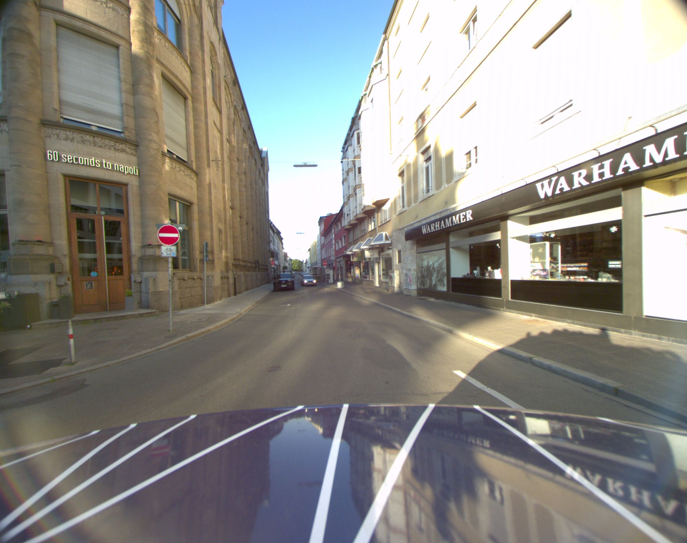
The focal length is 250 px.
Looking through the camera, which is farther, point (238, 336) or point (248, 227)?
point (248, 227)

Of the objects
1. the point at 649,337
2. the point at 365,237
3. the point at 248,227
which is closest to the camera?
the point at 649,337

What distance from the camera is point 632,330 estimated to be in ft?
16.3

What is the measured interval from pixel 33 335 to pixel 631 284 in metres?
15.6

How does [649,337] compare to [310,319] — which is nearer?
[649,337]

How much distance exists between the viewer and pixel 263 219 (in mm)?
38358

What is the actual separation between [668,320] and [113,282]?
1604 cm

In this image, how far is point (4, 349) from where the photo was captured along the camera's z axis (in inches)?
253

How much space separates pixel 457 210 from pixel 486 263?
875 cm

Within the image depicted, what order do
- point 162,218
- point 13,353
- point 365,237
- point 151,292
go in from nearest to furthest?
1. point 13,353
2. point 151,292
3. point 162,218
4. point 365,237

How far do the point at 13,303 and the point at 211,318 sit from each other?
18.0 ft

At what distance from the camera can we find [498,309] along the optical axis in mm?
8382

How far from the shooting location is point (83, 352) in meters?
6.23

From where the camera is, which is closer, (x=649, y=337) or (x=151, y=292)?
(x=649, y=337)

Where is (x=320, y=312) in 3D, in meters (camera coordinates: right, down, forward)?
(-0.97, 1.74, 10.66)

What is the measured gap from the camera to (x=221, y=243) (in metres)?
16.6

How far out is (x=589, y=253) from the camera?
10593 millimetres

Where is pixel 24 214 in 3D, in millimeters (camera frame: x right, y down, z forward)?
(-10549, -1883, 8563)

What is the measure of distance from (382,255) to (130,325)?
52.6 ft

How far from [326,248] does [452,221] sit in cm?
4942

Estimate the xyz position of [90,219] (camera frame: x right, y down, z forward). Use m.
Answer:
(-9.60, -1.97, 9.80)

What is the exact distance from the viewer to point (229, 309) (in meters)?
12.4

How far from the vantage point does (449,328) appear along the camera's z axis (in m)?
7.24
